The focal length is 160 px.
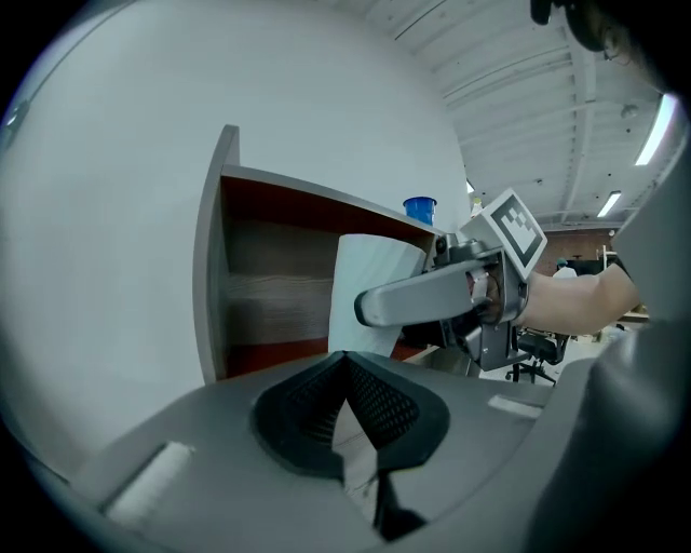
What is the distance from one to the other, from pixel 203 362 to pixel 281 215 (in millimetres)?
194

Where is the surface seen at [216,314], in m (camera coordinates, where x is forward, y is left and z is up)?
(0.133, 0.126, -0.040)

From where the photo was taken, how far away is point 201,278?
9.9 cm

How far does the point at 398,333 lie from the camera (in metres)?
0.132

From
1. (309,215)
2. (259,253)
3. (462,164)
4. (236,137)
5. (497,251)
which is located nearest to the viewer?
(497,251)

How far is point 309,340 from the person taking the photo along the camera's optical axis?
281 millimetres

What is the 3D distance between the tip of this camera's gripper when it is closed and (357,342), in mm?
13

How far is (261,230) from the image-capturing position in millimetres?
240

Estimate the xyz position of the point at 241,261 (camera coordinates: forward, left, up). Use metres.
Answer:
(0.226, 0.161, 0.019)

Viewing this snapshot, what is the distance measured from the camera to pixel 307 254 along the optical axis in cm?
28.2

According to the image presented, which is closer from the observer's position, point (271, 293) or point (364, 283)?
point (364, 283)

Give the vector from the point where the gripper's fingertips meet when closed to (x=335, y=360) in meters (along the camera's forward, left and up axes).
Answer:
(-0.013, 0.015, -0.001)

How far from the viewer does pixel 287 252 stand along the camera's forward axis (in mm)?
264

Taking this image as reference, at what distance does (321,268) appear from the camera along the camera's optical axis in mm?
297

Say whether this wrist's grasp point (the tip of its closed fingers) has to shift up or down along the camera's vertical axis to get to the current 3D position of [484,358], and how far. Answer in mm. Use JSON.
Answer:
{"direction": "down", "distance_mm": 19}

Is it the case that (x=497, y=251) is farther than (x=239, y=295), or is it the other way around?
(x=239, y=295)

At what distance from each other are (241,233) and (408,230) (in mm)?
269

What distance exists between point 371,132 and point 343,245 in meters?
0.436

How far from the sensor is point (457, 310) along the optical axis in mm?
91

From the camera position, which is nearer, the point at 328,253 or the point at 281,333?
the point at 281,333

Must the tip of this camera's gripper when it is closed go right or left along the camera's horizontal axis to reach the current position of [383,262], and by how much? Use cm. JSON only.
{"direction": "right", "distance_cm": 1.8}

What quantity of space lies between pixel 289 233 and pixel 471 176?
11.078 ft

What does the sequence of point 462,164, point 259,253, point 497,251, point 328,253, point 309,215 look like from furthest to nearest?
point 462,164, point 328,253, point 259,253, point 309,215, point 497,251

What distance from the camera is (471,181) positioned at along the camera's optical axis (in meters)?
2.305

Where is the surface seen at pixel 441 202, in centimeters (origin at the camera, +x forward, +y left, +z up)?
(52.5, -35.2, 26.6)

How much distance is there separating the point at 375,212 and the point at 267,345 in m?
0.262

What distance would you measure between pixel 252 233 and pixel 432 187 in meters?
0.577
